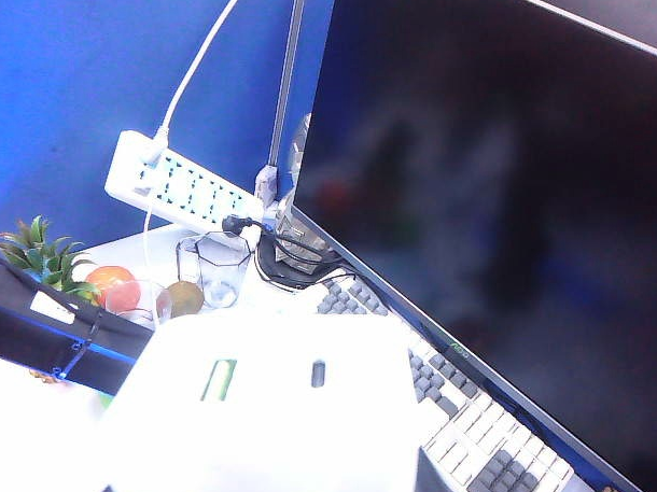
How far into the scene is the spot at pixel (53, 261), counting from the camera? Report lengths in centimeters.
52.5 centimeters
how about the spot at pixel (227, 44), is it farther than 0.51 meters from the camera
yes
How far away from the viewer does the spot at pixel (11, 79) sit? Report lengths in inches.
23.0 inches
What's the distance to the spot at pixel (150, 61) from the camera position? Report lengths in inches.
27.2 inches
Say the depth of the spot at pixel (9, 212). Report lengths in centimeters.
68.4 centimeters
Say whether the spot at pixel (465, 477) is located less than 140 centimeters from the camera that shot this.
yes
